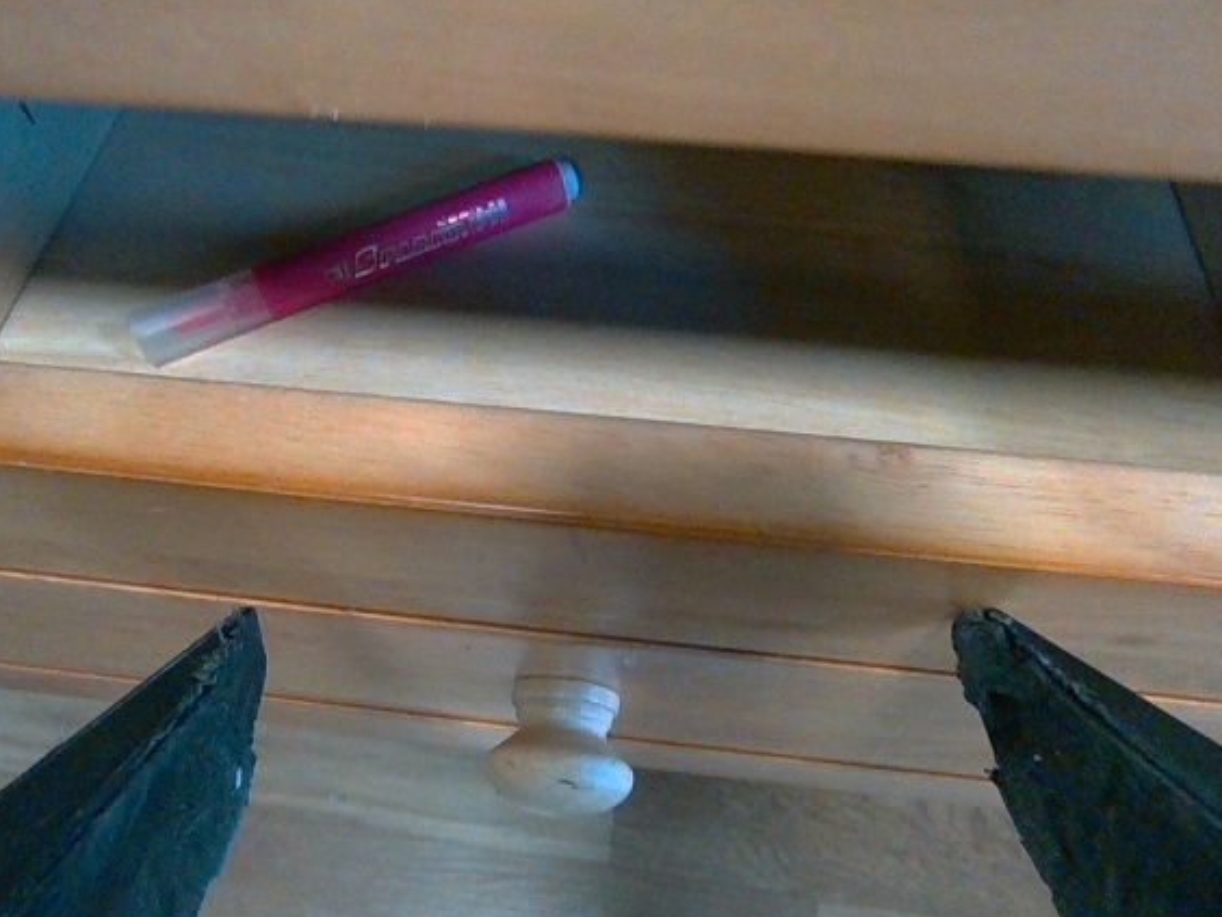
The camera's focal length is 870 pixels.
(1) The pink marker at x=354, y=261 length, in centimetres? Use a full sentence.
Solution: End to end, the pink marker at x=354, y=261 spans about 12.6 cm.
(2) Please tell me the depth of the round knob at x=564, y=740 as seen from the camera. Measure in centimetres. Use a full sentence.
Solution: The round knob at x=564, y=740 lies at roughly 12.8 cm from the camera.
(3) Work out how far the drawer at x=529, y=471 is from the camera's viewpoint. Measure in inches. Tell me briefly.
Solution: The drawer at x=529, y=471 sits 3.5 in from the camera.
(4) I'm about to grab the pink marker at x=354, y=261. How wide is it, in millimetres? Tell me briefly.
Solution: Edge to edge, the pink marker at x=354, y=261 spans 14 mm.
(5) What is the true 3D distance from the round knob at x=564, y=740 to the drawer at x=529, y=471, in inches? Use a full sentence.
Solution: Taking depth into account, the round knob at x=564, y=740 and the drawer at x=529, y=471 are 2.2 in apart.
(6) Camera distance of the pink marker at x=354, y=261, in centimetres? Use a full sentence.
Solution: The camera is separated from the pink marker at x=354, y=261 by 23.2 cm.
